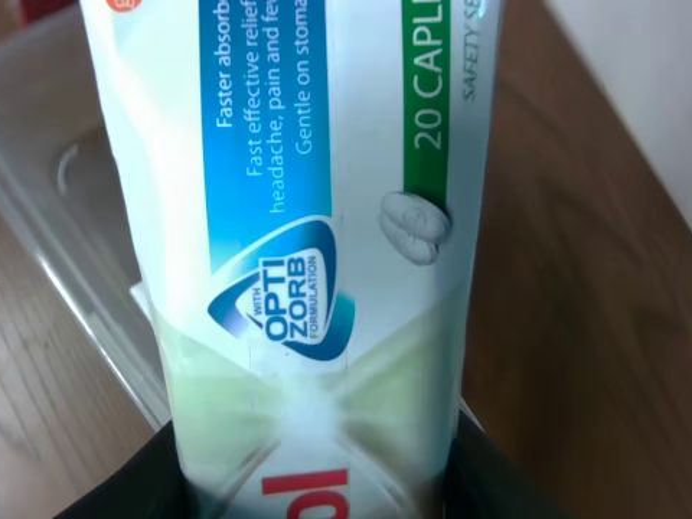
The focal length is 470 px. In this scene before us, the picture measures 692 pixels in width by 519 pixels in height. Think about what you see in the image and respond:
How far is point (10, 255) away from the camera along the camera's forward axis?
0.29 m

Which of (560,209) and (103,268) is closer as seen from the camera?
(103,268)

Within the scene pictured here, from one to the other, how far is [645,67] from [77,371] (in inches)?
19.02

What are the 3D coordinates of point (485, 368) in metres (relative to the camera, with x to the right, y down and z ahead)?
(0.107, 0.084, 0.367)

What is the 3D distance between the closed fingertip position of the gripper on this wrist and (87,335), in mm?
264

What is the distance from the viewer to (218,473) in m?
0.07

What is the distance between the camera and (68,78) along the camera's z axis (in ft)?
1.03

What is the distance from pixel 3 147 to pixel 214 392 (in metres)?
0.33

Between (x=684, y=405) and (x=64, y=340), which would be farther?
(x=684, y=405)

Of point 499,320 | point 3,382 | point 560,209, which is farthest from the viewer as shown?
point 560,209

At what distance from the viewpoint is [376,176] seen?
0.06 meters

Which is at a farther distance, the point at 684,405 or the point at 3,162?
the point at 684,405

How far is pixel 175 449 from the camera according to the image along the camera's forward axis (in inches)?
2.66

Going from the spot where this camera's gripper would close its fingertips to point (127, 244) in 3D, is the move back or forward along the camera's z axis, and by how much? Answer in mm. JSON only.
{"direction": "forward", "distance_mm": 217}

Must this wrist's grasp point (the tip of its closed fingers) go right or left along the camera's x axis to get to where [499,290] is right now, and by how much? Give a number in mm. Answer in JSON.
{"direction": "right", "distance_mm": 126}

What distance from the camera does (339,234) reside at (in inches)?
2.36

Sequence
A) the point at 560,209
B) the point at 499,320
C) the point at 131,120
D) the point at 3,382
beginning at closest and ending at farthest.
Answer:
1. the point at 131,120
2. the point at 3,382
3. the point at 499,320
4. the point at 560,209

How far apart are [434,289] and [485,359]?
32.8cm

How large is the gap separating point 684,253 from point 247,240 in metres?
0.48

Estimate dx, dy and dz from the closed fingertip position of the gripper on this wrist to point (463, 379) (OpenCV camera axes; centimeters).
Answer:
(9.4, 5.8, 26.7)

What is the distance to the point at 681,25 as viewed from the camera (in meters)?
0.35

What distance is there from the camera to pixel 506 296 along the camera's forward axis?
378 mm

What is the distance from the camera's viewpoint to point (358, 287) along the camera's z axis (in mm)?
62

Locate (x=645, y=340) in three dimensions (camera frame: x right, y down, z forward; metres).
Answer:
(0.253, 0.069, 0.406)

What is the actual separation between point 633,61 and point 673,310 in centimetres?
21.4

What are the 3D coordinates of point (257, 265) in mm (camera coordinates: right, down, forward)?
(-12, 1, 60)

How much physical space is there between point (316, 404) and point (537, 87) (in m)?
0.42
